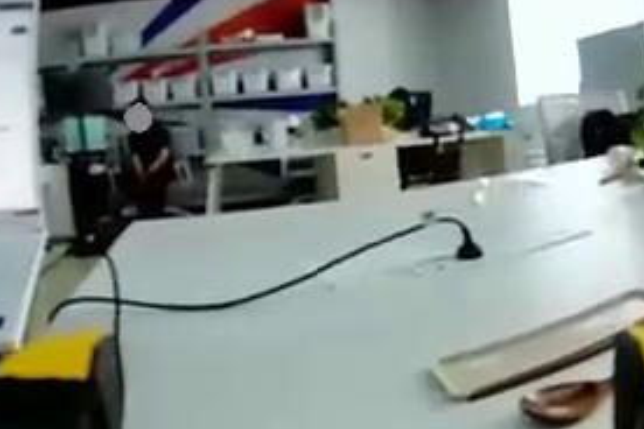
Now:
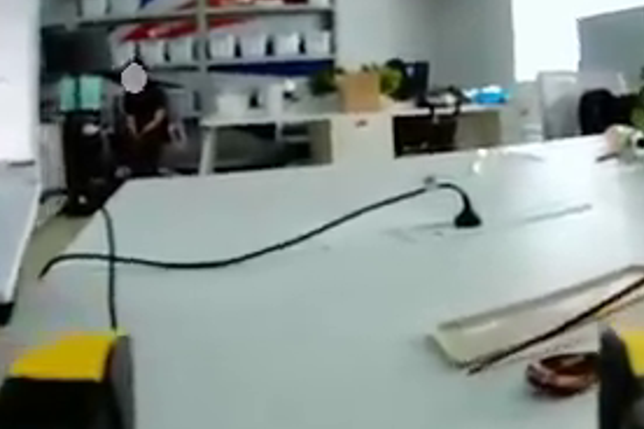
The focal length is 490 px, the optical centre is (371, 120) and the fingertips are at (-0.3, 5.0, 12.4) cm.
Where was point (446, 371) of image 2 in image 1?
[447, 405]
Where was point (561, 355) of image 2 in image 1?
[559, 385]
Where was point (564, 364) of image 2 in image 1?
[562, 394]
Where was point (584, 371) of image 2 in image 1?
[583, 399]
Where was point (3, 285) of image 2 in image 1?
[12, 334]
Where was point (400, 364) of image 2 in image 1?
[403, 400]
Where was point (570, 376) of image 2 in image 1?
[568, 406]
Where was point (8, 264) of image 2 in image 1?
[16, 313]
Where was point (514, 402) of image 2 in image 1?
out of view
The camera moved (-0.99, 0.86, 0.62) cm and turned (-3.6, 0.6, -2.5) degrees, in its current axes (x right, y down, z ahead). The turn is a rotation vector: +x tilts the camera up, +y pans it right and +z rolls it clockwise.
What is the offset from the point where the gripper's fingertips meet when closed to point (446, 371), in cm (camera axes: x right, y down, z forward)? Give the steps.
Same point in image 1: (447, 405)
Lens distortion: noticeable, but triangulation still works here
Without the rotation = (447, 405) rotated by (3.6, -0.6, 2.5) degrees = (428, 368)
Shift in x = 428 − 446 = -18 px
Pixels from centre = 428 − 371 = 57 px
Depth = (focal length × move right − pixels from centre × move ahead) / shift = (490 × (-0.99) − 57 × 0.62) / (-18) = (-485.1 − 35.34) / (-18) = -520.44 / (-18) = 28.9 cm
Right of the camera ≈ 5.0 cm
Down from the camera ≈ 16.6 cm
Offset = (right, down, depth) − fingertips = (5.0, 16.6, 28.9) − (-0.3, 5.0, 12.4) = (5.3, 11.6, 16.5) cm
Between the fingers? no
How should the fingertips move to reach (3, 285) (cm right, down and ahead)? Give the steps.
Same point in image 1: (12, 334)
Lens distortion: too large to triangulate
Depth ≈ 17.6 cm
Right of the camera ≈ -17.7 cm
Down from the camera ≈ 8.0 cm
Offset = (right, down, depth) − fingertips = (-17.7, 8.0, 17.6) − (-0.3, 5.0, 12.4) = (-17.4, 3.0, 5.2) cm
Between the fingers? no
